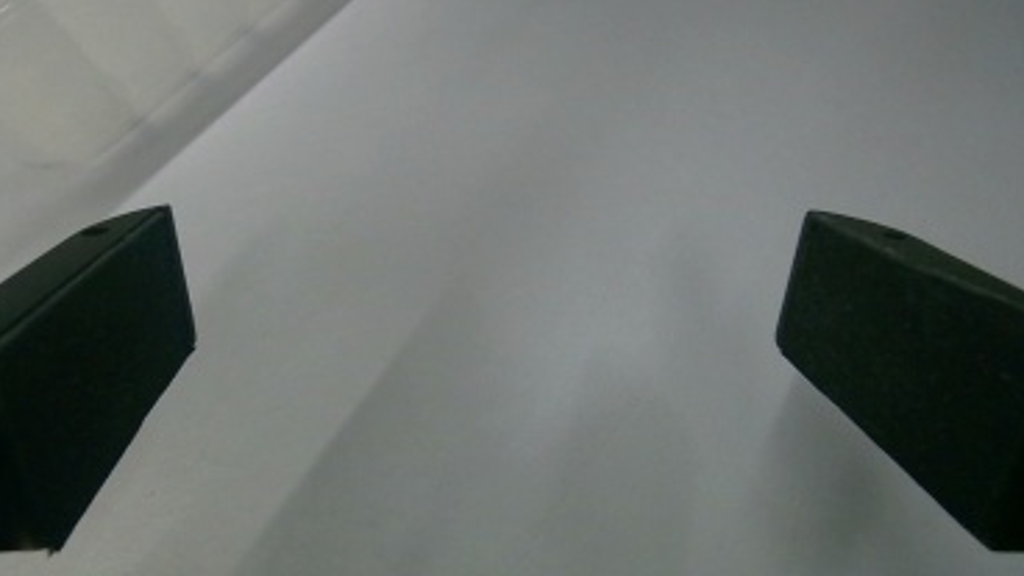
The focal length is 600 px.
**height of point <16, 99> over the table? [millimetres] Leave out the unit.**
30

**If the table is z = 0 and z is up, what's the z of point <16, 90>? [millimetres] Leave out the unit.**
33

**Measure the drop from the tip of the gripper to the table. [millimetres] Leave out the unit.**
24

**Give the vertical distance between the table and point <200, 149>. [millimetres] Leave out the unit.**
0

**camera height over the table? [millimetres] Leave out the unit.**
121

